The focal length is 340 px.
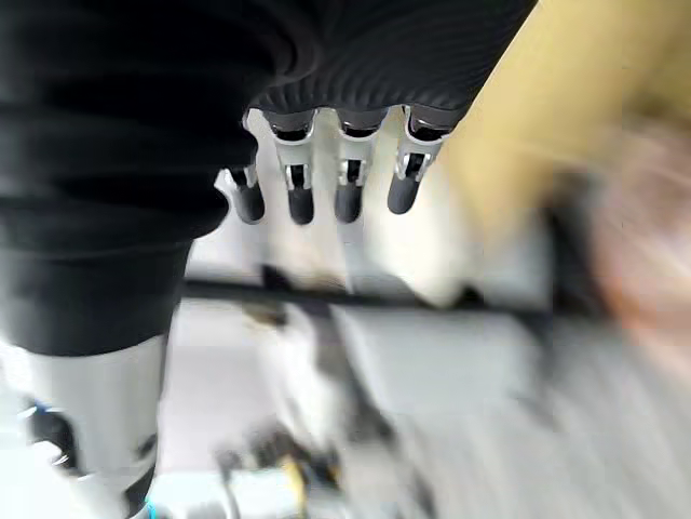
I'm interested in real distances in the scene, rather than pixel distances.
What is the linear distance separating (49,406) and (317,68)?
0.284ft

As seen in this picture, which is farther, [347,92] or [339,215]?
[339,215]

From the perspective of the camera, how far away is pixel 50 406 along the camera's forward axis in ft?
0.23

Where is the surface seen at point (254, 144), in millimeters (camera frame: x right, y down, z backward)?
(-14, -25, -64)

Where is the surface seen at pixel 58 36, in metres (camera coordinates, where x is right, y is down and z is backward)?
(-0.033, -0.029, -0.041)

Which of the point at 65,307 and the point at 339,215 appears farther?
the point at 339,215

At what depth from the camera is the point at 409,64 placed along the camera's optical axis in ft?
0.23

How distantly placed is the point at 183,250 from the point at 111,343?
22mm

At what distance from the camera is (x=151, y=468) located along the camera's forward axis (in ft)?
0.29

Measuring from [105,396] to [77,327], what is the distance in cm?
1.8

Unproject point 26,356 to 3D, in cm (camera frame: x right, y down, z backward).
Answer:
(-5.7, 1.5, -6.4)

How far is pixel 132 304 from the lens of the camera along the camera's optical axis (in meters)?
0.06

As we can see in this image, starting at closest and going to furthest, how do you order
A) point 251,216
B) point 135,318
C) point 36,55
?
point 36,55
point 135,318
point 251,216

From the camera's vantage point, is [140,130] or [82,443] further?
[82,443]

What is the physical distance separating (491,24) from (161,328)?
0.09 metres

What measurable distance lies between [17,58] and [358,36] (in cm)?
5.2

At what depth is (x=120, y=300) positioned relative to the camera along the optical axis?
2.45 inches

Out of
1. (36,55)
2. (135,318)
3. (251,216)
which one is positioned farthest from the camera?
(251,216)

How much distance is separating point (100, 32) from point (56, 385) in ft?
0.20

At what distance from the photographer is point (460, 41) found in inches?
2.66

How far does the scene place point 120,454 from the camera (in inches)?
3.09

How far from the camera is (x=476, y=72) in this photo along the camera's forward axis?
3.08 inches

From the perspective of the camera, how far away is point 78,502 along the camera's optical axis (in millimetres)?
78
